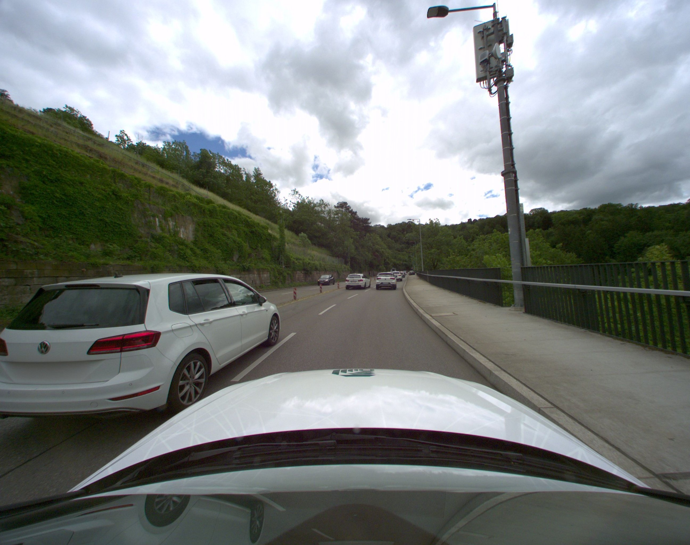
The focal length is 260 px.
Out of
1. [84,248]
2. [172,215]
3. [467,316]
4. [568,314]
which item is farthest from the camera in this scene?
[172,215]

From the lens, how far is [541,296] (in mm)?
6529

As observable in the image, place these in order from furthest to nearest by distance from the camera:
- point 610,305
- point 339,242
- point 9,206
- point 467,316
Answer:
point 339,242 → point 9,206 → point 467,316 → point 610,305

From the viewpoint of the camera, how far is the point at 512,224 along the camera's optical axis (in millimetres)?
7952

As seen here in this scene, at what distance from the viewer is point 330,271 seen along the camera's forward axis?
4595cm

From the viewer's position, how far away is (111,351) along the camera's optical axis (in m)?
2.07

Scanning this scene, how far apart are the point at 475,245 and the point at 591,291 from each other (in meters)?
34.8

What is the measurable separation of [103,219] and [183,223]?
18.2 ft

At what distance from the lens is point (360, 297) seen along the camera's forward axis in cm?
1626

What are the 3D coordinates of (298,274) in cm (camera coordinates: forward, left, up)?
(3239, 648, -45)

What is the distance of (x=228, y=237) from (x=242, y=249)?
4.77 ft

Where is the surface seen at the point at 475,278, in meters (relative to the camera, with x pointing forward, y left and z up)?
(10.44, -5.07, -0.30)

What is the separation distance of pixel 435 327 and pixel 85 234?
15789 mm

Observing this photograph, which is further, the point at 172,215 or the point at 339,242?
the point at 339,242

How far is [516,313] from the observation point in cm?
716

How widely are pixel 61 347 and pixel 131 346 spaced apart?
454 mm

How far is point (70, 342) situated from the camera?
6.17 feet

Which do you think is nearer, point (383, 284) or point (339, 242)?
point (383, 284)

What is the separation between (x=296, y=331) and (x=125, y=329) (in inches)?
186

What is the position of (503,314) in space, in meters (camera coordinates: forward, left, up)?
(7.06, -4.20, -1.19)

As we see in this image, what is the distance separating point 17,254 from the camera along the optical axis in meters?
8.94

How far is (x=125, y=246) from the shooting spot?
13.7 meters

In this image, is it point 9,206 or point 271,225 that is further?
point 271,225
